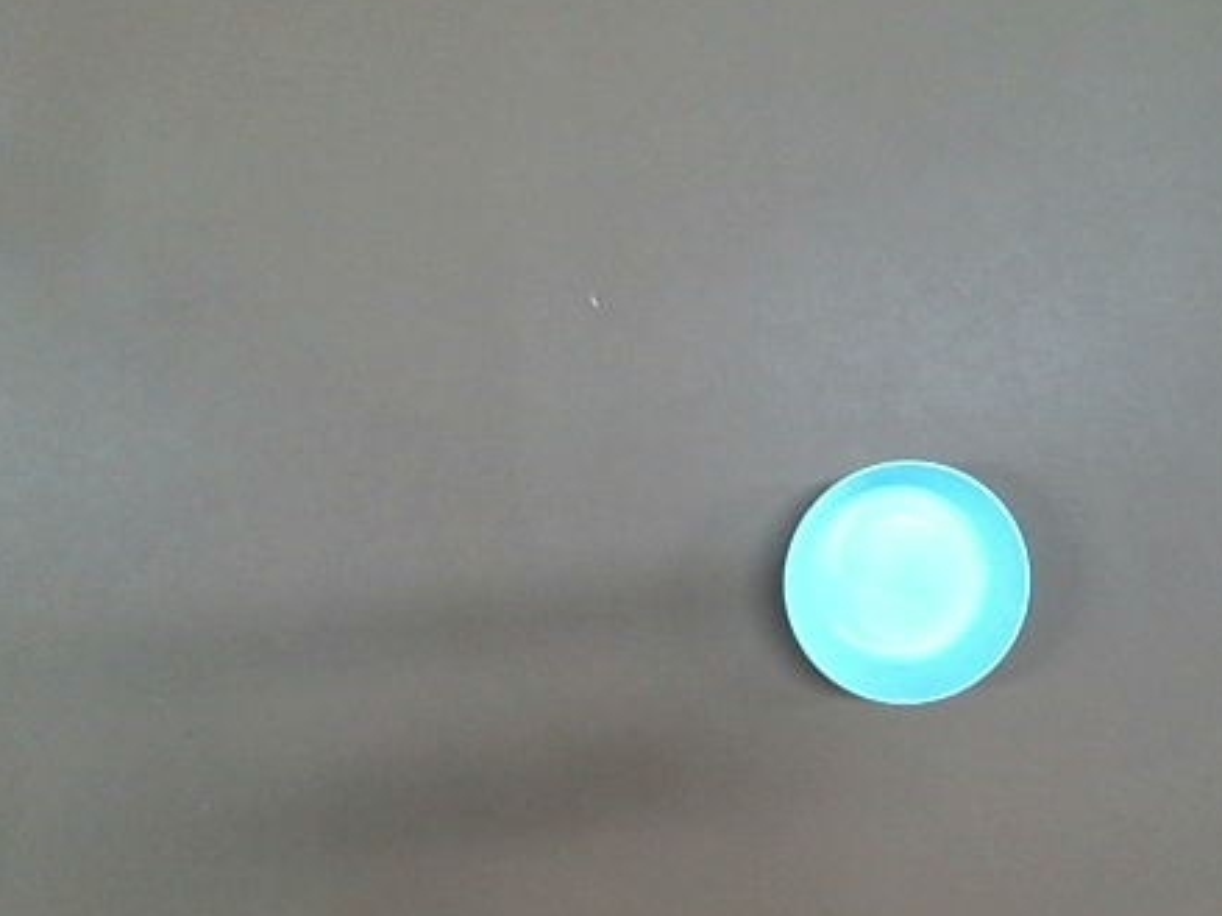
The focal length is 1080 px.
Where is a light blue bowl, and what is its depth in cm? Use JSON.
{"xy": [908, 561], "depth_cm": 55.3}
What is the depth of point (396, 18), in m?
0.538
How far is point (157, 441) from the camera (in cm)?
57.6
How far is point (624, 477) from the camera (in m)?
0.566
